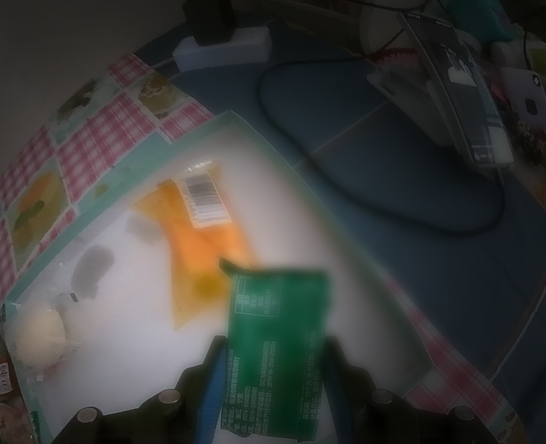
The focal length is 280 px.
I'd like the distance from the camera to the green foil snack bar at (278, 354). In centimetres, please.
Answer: ~9.8 centimeters.
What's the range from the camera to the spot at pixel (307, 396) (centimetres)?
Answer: ~9.1 centimeters.
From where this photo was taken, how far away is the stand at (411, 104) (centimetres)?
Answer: ~22.6 centimeters.
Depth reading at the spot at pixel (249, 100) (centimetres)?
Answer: ~25.9 centimeters.
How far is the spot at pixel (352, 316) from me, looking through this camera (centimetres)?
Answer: ~15.9 centimeters.
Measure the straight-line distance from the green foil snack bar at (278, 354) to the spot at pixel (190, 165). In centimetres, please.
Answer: ~17.5 centimeters.
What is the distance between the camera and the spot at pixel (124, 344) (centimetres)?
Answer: ~17.2 centimeters.
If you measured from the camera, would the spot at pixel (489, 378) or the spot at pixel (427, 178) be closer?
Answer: The spot at pixel (489, 378).
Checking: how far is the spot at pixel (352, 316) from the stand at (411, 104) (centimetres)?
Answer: ~20.0 centimeters.
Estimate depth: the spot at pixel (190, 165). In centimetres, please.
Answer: ~22.5 centimeters.
